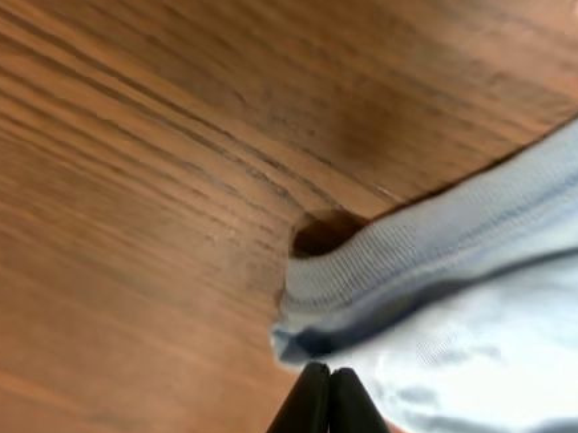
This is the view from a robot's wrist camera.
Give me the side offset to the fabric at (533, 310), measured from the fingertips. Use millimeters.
63 millimetres right or so.
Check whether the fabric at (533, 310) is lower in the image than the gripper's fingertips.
No.
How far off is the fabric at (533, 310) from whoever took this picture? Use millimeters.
It's about 134 millimetres away.
